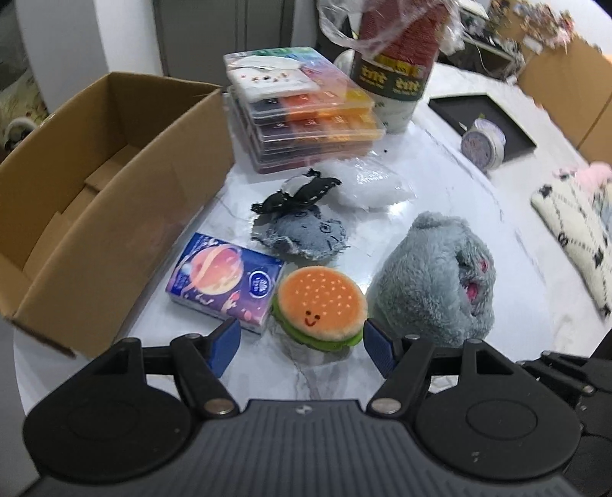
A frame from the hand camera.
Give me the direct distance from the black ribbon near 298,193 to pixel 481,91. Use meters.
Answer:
1.518 m.
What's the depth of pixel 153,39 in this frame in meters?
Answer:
1.012 m.
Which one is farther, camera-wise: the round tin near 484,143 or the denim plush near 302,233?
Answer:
The round tin.
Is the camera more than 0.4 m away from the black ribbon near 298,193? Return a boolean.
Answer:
False
